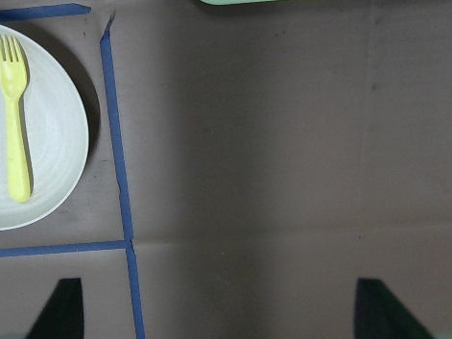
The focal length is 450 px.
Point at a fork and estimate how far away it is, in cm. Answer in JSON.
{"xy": [12, 68], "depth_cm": 40.4}
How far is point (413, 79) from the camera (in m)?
0.419
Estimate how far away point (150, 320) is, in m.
0.511
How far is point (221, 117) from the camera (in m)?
0.432
